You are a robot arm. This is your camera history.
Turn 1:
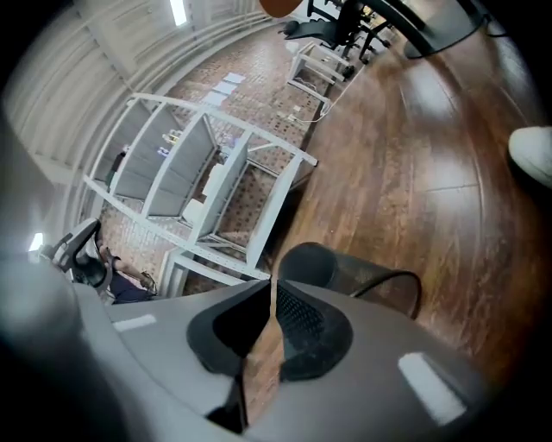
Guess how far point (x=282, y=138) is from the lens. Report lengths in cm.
about 153.1 cm
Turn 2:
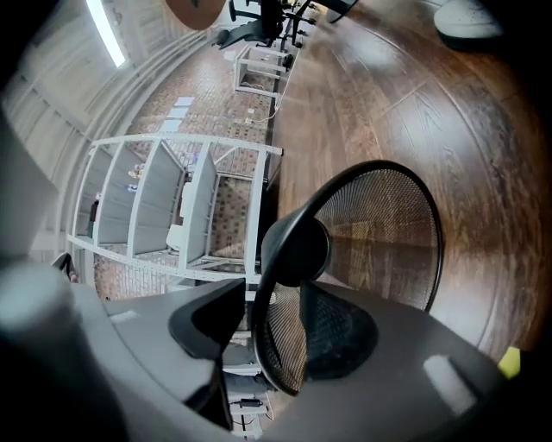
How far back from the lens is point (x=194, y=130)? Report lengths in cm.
about 137.2 cm
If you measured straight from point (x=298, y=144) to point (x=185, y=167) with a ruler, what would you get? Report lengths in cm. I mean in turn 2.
about 131.4 cm
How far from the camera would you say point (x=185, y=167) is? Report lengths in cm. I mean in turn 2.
about 125.9 cm
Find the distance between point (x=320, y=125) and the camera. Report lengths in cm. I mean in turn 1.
about 141.4 cm
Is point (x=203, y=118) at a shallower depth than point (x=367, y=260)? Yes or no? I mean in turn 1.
no
